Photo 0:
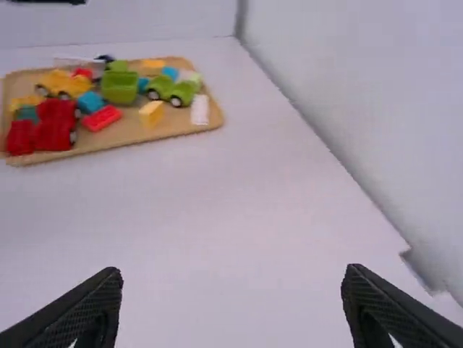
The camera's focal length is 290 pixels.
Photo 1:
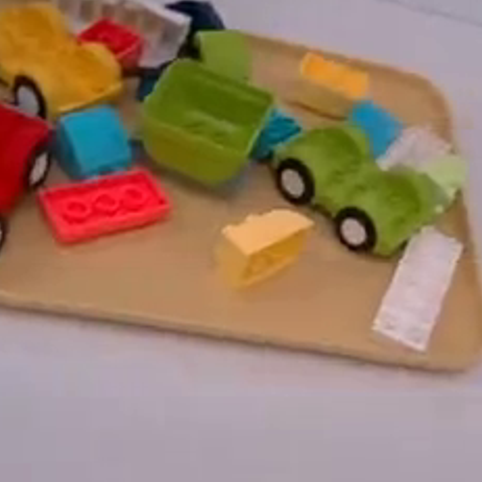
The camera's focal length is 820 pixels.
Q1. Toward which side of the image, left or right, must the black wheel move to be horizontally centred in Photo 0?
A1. Right.

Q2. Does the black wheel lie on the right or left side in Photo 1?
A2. Right.

